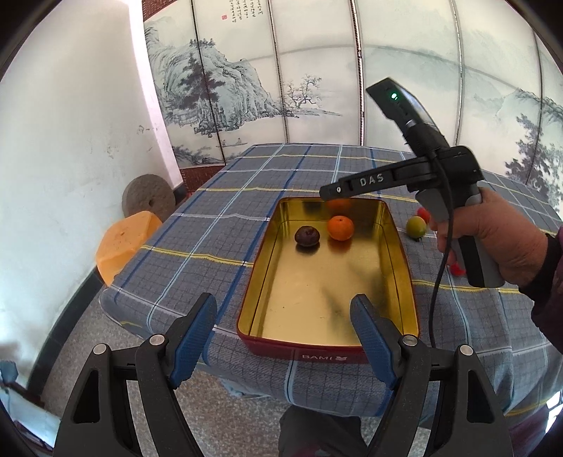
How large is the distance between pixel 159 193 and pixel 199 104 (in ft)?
2.440

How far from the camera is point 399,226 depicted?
336 mm

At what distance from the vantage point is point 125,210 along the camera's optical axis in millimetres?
1246

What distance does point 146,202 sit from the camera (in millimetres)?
1373

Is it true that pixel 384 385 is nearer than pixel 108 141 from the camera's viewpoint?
Yes

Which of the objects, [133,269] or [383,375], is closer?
[383,375]

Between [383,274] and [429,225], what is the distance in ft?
0.364

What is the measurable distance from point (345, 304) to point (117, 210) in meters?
1.633

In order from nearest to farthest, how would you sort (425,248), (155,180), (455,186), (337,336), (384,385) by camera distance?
1. (455,186)
2. (384,385)
3. (337,336)
4. (425,248)
5. (155,180)

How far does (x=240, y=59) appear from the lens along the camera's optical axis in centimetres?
93.7

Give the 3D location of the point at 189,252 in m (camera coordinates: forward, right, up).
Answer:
(0.353, -0.162, -0.025)

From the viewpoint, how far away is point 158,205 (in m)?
1.472

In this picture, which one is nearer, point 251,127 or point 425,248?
point 425,248

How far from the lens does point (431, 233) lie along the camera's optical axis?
31.5 cm

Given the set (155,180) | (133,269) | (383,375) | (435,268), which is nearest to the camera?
(383,375)

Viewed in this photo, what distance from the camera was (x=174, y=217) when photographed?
447 mm

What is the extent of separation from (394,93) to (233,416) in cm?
94.4

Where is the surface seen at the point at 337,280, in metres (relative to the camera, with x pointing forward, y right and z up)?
(0.274, 0.073, -0.056)

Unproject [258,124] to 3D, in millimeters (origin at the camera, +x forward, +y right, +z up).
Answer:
(1219, -148, 713)

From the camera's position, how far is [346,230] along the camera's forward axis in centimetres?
31.0

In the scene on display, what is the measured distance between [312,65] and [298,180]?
0.805 meters

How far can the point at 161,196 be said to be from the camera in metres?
1.494

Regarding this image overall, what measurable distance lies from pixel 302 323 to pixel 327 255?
0.371 feet

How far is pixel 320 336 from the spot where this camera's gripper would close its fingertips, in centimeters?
12.4

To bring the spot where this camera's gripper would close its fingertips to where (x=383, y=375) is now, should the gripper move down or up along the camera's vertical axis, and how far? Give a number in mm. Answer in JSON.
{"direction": "down", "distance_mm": 18}

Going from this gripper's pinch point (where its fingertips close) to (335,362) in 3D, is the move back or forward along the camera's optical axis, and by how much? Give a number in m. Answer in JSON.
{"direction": "forward", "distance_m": 0.060}

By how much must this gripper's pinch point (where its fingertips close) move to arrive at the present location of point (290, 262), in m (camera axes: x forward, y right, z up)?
(0.179, 0.011, 0.000)
